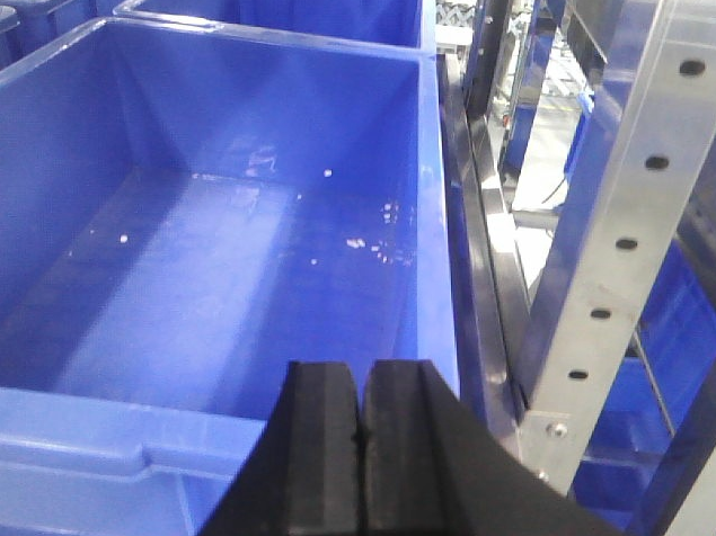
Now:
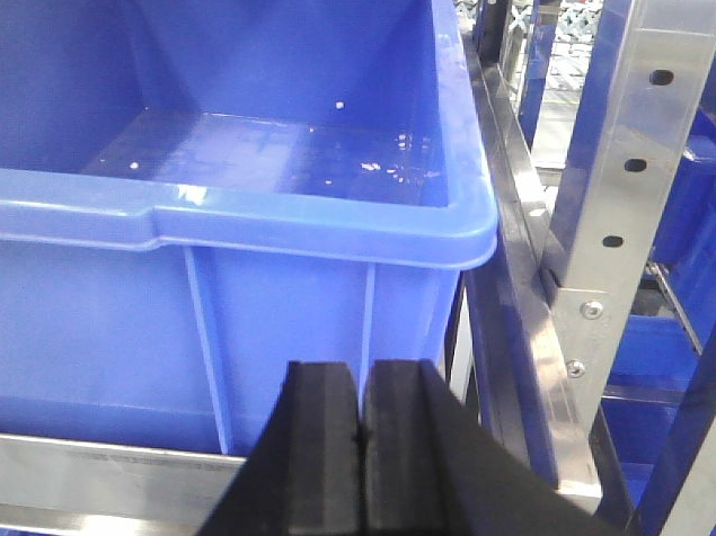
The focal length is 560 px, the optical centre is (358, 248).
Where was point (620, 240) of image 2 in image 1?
[585, 375]
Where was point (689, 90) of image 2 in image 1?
[653, 256]
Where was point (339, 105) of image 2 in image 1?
[328, 173]
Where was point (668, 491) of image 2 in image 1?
out of view
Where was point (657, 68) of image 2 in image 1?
[624, 236]
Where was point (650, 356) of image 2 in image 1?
[621, 392]
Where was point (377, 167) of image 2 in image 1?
[361, 243]
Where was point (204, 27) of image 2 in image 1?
[197, 96]
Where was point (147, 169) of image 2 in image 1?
[136, 243]
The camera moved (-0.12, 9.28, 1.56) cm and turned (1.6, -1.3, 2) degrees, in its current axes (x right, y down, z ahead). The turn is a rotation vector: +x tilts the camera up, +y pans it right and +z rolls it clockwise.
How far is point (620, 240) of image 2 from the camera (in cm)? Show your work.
Same point in image 1: (585, 375)
Lens distortion: small
With the camera's turn undone = (585, 375) rotated by (-1.6, 1.3, -2) degrees = (606, 384)
Parallax in y = 384 - 240 = 144 px
Pixels from centre = 384 - 248 = 136 px
Depth = (focal length * move down - pixels from centre * move ahead) / parallax = (560 * 9.28 - 136 * 1.56) / 144 = (5196.8 - 212.16) / 144 = 4984.64 / 144 = 34.6 cm
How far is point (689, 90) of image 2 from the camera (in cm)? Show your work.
Same point in image 1: (653, 256)
Lens distortion: small
With the camera's turn undone = (653, 256) rotated by (-1.6, 1.3, -2) degrees = (670, 261)
Parallax in y = 261 - 90 = 171 px
Pixels from centre = 261 - 248 = 13 px
Depth = (focal length * move down - pixels from centre * move ahead) / parallax = (560 * 9.28 - 13 * 1.56) / 171 = (5196.8 - 20.28) / 171 = 5176.52 / 171 = 30.3 cm
